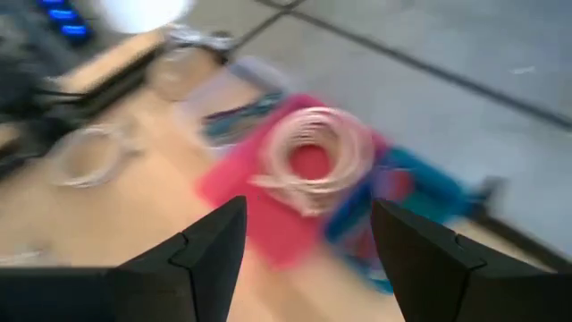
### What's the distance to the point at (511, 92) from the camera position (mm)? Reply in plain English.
The distance between the lens and the point at (511, 92) is 1613mm.

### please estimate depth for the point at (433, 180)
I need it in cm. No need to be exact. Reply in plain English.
Measured from the camera, the point at (433, 180) is 43cm away.

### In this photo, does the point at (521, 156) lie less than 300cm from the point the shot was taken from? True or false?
true

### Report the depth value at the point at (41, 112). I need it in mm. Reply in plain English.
The depth of the point at (41, 112) is 557mm.

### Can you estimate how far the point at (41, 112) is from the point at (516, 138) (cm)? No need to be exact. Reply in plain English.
The distance separating the point at (516, 138) and the point at (41, 112) is roughly 188cm.

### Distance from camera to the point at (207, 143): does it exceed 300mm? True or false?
true

